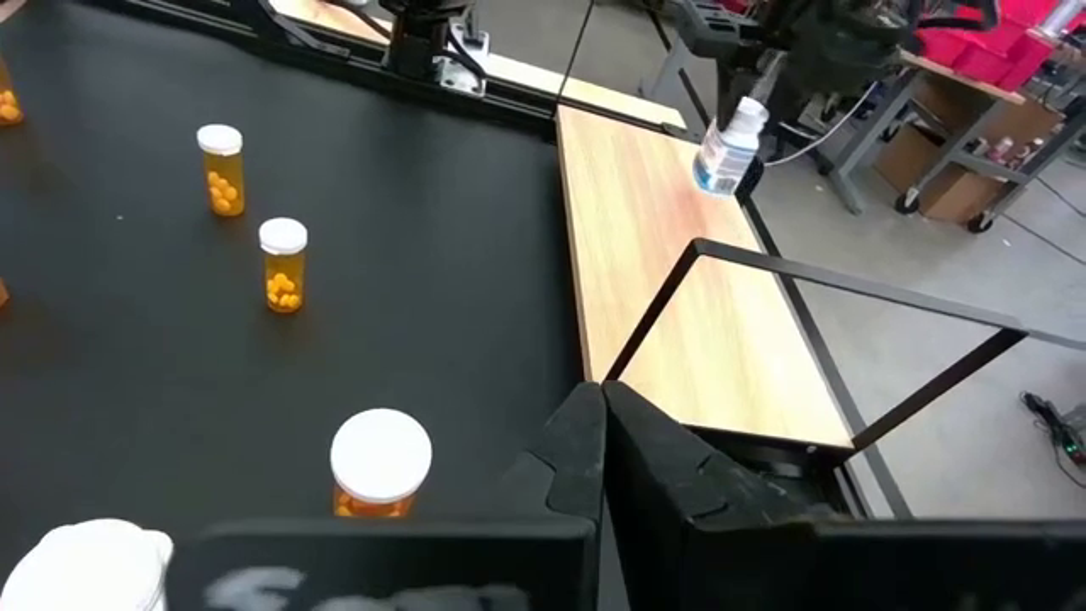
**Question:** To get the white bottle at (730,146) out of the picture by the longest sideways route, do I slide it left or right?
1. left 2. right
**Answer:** 1

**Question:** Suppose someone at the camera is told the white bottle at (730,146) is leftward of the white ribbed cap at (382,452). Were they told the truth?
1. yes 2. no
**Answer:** 2

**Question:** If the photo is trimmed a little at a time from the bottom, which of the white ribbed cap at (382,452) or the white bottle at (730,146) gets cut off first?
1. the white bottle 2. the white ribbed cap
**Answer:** 2

